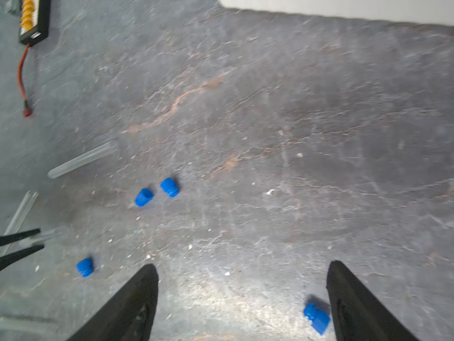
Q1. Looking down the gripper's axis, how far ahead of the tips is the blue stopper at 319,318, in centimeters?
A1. About 4.6 cm.

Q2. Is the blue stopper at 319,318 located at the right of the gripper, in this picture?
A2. yes

